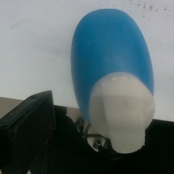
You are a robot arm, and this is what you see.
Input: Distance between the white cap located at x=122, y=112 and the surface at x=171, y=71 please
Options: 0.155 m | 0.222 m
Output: 0.222 m
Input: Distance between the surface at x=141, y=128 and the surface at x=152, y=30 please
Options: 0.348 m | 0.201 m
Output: 0.201 m
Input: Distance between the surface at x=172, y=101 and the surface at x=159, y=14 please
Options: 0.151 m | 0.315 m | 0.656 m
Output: 0.151 m
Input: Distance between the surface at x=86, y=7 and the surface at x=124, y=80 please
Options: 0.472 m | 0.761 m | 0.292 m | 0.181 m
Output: 0.181 m
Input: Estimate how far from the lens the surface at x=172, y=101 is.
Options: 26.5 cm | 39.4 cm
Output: 26.5 cm
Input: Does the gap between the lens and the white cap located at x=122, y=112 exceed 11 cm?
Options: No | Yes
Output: No
